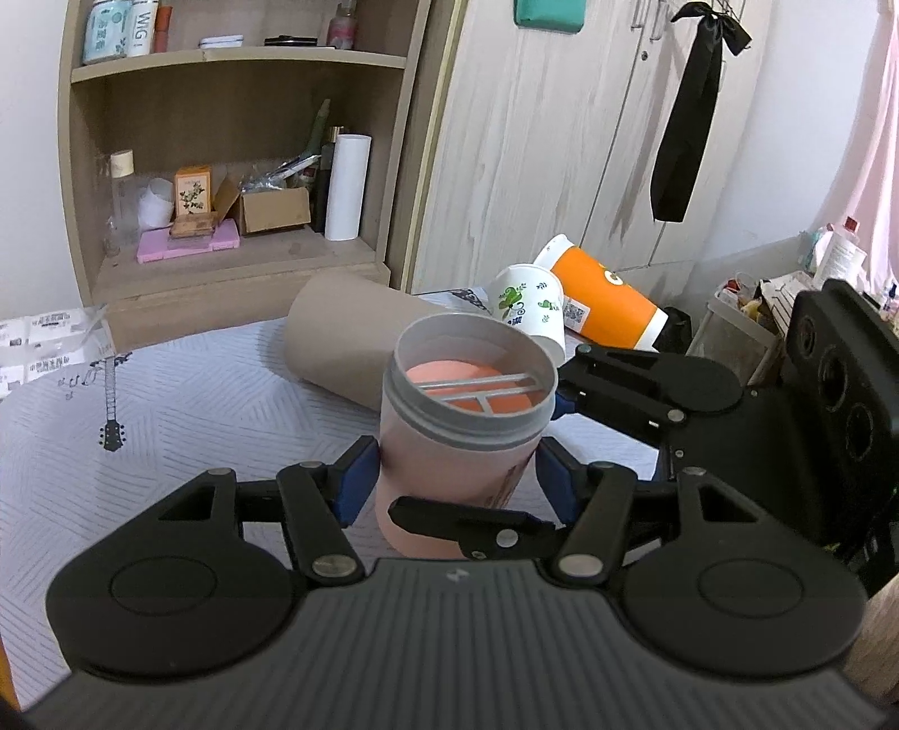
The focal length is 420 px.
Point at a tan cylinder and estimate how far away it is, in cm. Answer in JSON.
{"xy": [349, 332], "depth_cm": 23.1}
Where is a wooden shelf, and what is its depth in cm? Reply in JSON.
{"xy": [281, 250], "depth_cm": 60.4}
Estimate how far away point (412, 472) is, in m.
0.133
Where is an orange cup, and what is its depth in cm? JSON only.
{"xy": [607, 304], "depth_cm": 37.0}
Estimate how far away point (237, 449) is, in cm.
21.6
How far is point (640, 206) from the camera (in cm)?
87.2
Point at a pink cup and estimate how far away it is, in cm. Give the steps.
Position in the image: (450, 466)
Endpoints: (379, 431), (537, 442)
Span in the image = √((537 − 379)² + (442 − 431)²) = 158 px
Actual span ≈ 5.1 cm
Depth = focal length × actual span ÷ span in the image = 420 × 5.1 ÷ 158 = 13.6 cm
